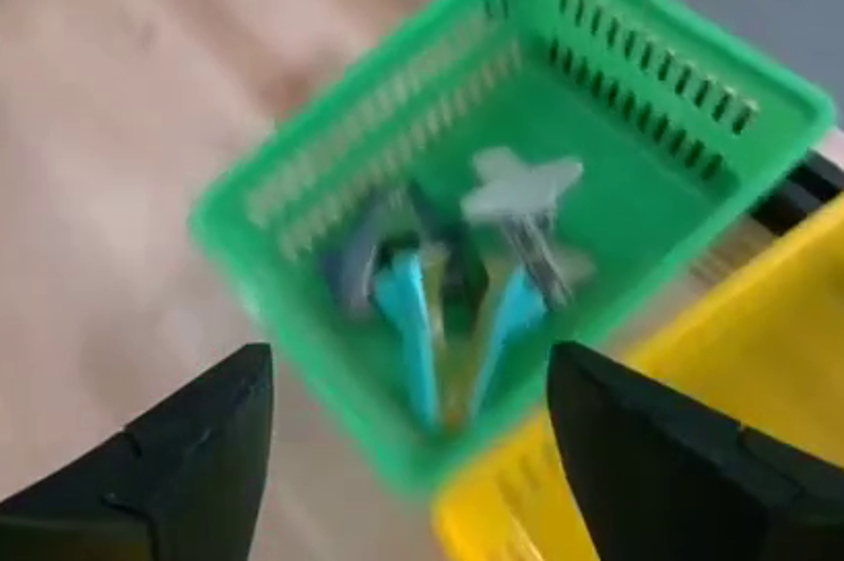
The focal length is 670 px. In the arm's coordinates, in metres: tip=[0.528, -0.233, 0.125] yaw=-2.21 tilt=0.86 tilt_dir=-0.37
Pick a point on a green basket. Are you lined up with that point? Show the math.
Green basket: pixel (510, 234)
Where the gripper would land, going straight down: (477, 443)
Offset right in the image ≈ 0.012 m
Offset up in the image ≈ 0.071 m
Image right, in the arm's axes = (cos(yaw), sin(yaw)) = (cos(-2.21), sin(-2.21)) = (-0.597, -0.803)
Image up, in the arm's axes = (-sin(yaw), cos(yaw)) = (0.803, -0.597)
Move = offset right × image right + offset up × image up = 0.012 × (-0.597, -0.803) + 0.071 × (0.803, -0.597) = (0.050, -0.052) m
Target = tip + move = (0.528, -0.233) + (0.050, -0.052) = (0.578, -0.285) m
Distance to move = √(0.050² + (-0.052)²) = 0.072 m
Lined up (within 0.02 m)? 0.072 ≥ 0.02, so no
